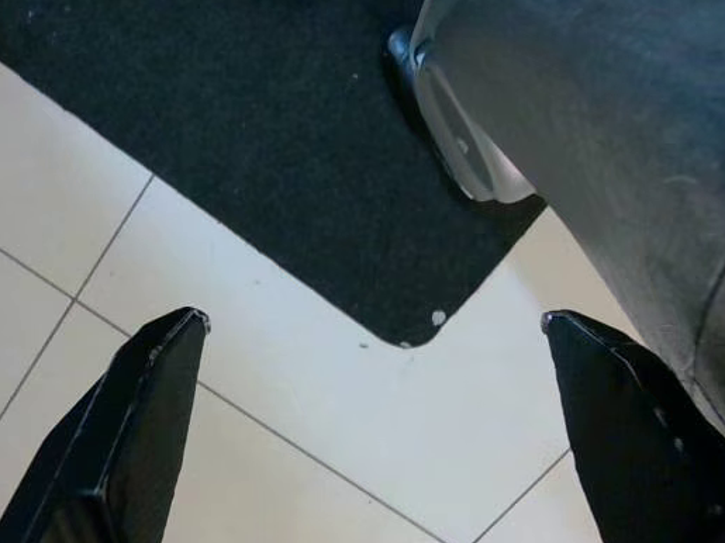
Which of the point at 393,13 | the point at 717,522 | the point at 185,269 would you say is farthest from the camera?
the point at 185,269

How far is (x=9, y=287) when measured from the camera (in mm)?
657

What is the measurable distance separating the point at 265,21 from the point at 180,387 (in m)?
0.551

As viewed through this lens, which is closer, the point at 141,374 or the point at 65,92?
the point at 141,374

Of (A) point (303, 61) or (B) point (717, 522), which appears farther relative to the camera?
(A) point (303, 61)

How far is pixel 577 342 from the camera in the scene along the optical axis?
10.0 cm

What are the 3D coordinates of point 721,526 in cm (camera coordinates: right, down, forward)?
(4.1, 2.9, 6.7)

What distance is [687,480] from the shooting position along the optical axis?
70 millimetres

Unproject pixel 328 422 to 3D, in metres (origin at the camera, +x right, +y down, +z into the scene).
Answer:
(-0.044, 0.196, 0.738)

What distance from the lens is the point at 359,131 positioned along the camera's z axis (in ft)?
1.992

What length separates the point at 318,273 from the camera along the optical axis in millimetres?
662

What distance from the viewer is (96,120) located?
594mm

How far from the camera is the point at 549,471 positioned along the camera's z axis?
0.787 m

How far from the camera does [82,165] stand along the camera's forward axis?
61.0cm

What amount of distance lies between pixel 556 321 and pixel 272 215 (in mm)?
551

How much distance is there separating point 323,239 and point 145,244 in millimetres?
207

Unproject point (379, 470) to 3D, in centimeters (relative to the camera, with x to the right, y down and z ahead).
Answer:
(2.3, 26.8, 77.0)

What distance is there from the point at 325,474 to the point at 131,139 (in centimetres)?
49.6

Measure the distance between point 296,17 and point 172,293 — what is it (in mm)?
343

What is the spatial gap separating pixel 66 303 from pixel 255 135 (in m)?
0.311

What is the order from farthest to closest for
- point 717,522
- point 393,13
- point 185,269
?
point 185,269 → point 393,13 → point 717,522

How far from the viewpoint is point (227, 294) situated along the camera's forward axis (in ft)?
2.192

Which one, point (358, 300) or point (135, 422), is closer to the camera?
point (135, 422)
